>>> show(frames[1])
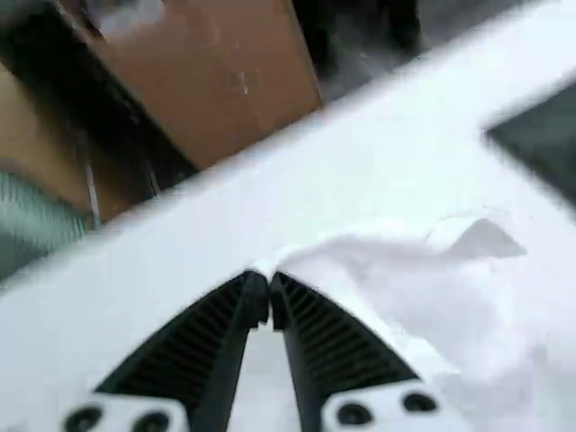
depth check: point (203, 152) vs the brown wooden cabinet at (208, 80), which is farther point (203, 152)
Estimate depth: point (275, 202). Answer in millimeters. about 456 millimeters
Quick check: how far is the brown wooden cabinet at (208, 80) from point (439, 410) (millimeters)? about 1240 millimeters
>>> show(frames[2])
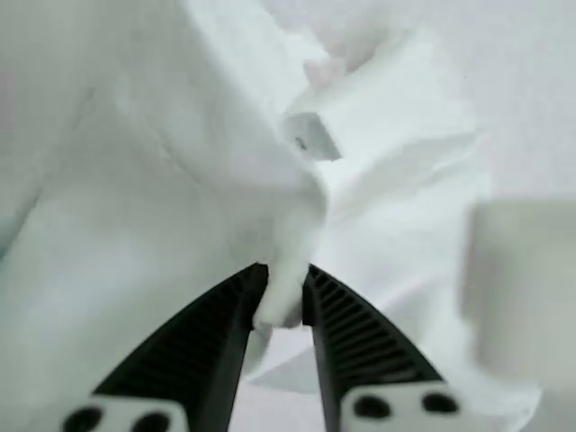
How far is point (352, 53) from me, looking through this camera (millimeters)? about 172 millimeters
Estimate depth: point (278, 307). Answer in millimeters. about 118 millimeters
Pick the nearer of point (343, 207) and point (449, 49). point (343, 207)
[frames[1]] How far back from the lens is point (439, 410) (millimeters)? about 73 millimeters
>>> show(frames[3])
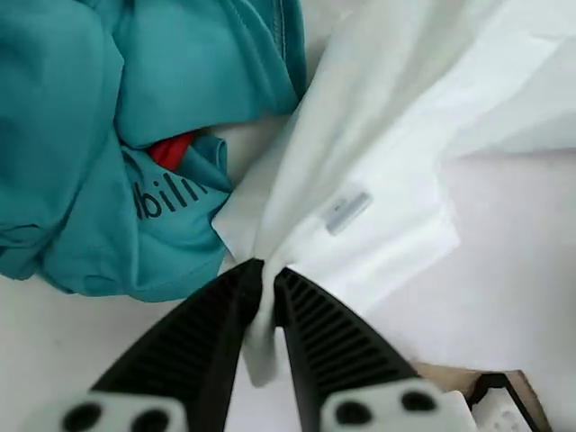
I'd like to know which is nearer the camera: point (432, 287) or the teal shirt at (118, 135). the teal shirt at (118, 135)
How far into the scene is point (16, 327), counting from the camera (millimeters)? about 263 millimeters
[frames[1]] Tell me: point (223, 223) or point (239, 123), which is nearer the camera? point (223, 223)
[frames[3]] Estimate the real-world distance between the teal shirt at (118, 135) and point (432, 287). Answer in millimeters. about 185 millimeters
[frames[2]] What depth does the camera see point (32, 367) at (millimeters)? about 172 millimeters
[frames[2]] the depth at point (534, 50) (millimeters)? about 177 millimeters
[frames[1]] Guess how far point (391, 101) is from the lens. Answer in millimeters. about 481 millimeters
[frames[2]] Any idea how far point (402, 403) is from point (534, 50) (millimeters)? about 173 millimeters
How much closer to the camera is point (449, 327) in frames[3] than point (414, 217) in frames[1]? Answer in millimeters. 152 millimeters
